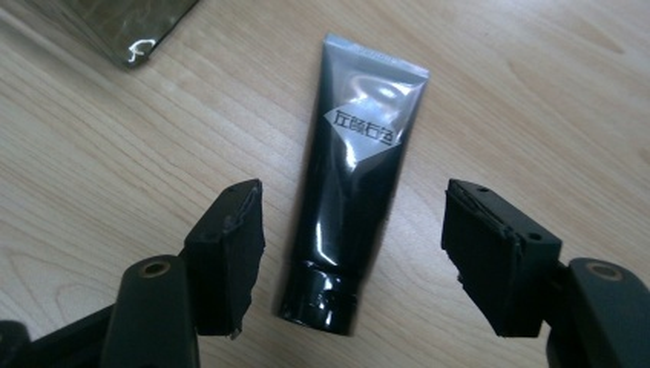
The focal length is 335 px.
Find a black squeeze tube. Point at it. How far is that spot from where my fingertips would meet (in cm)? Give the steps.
Where the fingertips would meet: at (350, 203), depth: about 11.2 cm
Black squeeze tube: at (353, 191), depth: about 14.6 cm
Ahead = object depth - fingertip depth = 14.6 - 11.2 = 3.4 cm
Right of the fingertips: about 0.4 cm
Down from the fingertips: about -0.3 cm
Straight-line distance = sqrt(ahead^2 + right^2 + down^2) = sqrt(3.4^2 + 0.4^2 + (-0.3)^2) = 3.4 cm
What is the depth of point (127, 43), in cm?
15.9
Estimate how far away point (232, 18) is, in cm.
18.4
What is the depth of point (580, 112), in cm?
19.2
